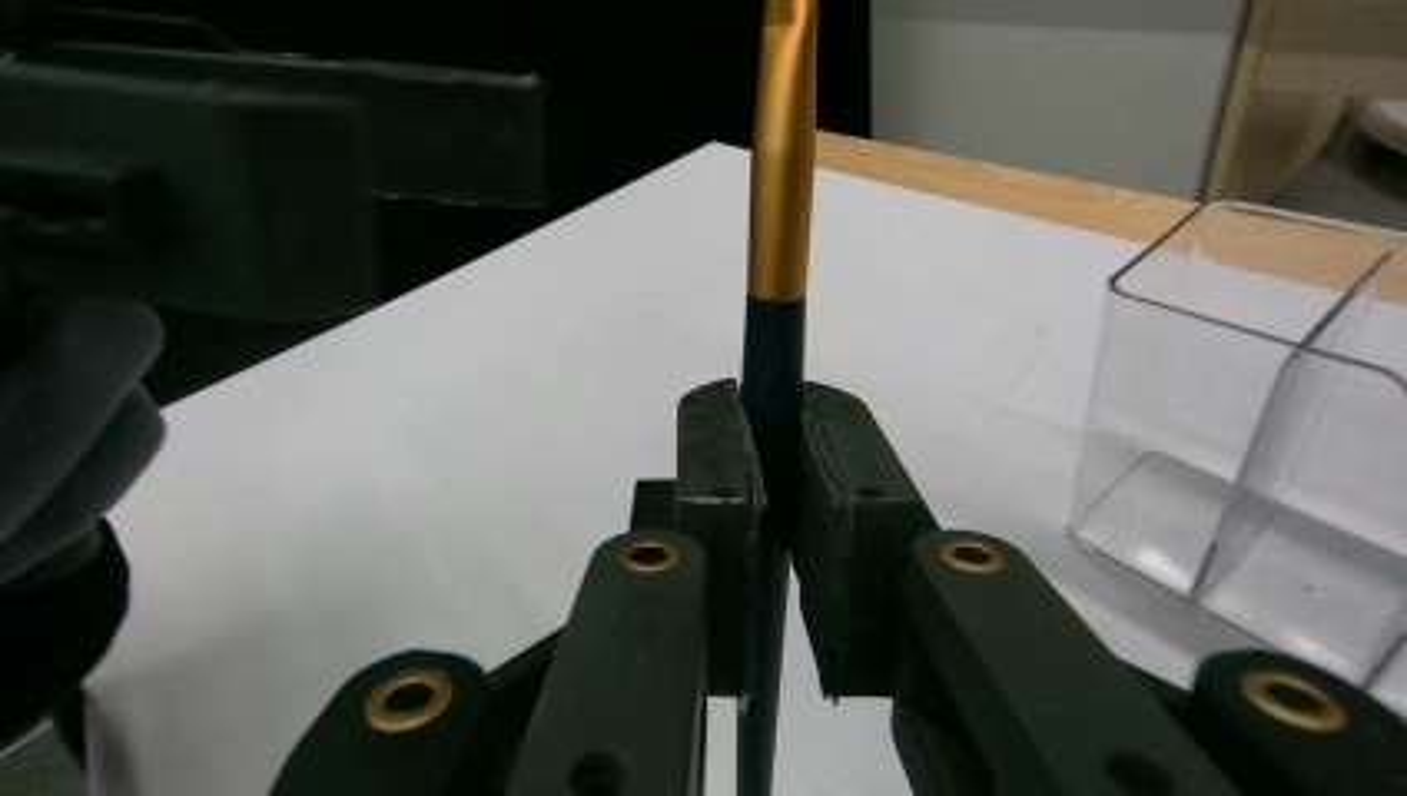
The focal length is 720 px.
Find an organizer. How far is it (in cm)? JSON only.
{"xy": [1242, 456], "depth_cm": 17.9}
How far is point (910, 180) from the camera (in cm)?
52.9
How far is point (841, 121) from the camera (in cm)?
152.4
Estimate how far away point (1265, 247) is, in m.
0.203
